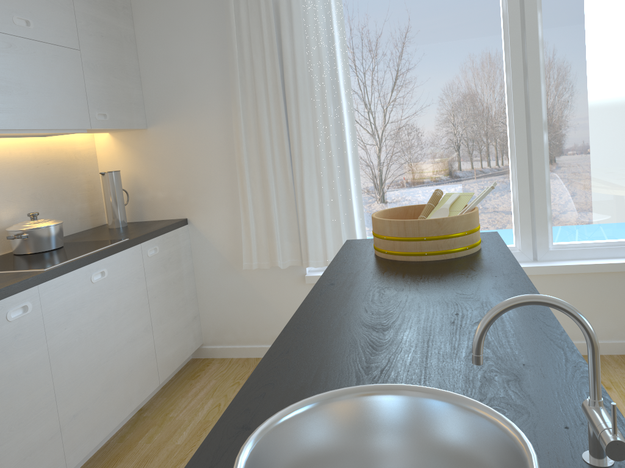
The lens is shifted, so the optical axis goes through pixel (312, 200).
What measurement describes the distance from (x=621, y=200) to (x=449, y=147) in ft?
3.27

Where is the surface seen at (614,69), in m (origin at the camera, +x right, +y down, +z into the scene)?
(1.66, -0.72, 2.97)

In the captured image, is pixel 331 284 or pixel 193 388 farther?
pixel 193 388

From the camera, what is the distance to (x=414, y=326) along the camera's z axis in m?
1.19

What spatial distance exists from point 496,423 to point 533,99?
2.62m

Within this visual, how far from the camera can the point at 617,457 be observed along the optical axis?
59 cm

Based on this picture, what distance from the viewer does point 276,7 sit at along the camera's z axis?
3.18m

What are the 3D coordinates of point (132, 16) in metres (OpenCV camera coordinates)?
(-1.13, -1.16, 3.41)

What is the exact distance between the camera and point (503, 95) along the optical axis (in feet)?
10.2

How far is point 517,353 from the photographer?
1004mm

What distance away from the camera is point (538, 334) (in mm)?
1082

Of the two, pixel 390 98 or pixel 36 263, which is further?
pixel 390 98

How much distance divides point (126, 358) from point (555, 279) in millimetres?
2383

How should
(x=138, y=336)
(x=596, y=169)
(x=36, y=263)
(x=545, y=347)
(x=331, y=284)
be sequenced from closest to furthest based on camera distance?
(x=545, y=347)
(x=331, y=284)
(x=36, y=263)
(x=138, y=336)
(x=596, y=169)

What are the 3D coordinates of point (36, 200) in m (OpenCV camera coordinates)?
(-1.54, 0.00, 3.01)

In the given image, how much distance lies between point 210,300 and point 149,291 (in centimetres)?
63

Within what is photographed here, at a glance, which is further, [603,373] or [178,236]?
[178,236]

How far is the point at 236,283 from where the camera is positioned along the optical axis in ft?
11.5

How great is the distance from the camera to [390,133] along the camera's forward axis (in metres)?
3.27

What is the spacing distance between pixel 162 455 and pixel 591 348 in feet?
7.67

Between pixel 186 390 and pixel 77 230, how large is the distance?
3.89 feet

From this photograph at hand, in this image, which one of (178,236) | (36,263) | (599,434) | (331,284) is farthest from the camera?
(178,236)

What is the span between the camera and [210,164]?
3431 millimetres
